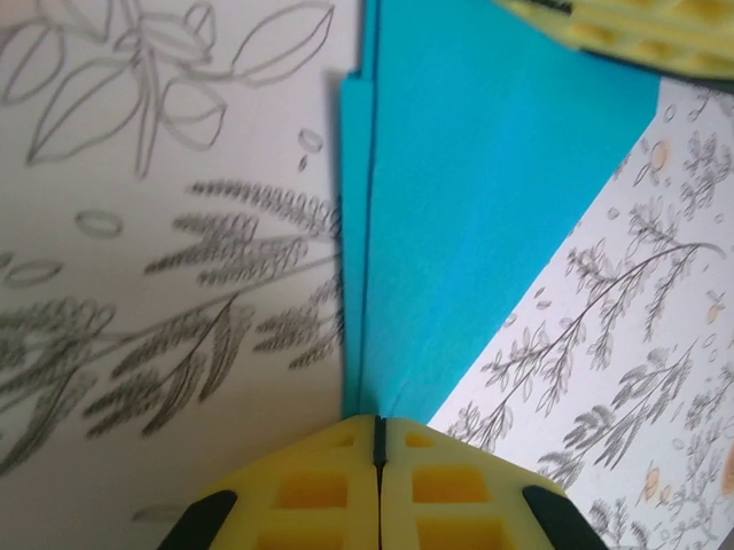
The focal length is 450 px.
> Please say whether the teal paper at (490, 132) lies to the right of the robot's hand. Write 1 for yes and 0 for no.
1
> What's the forward offset of the teal paper at (490, 132) from the fingertips along the tool axis, in cm?
Close to 3.2 cm.
> Teleop check: in the wrist view, should I jog up or down to line up with the teal paper at (490, 132), and how far, in cm?
Looks like 5.8 cm up.
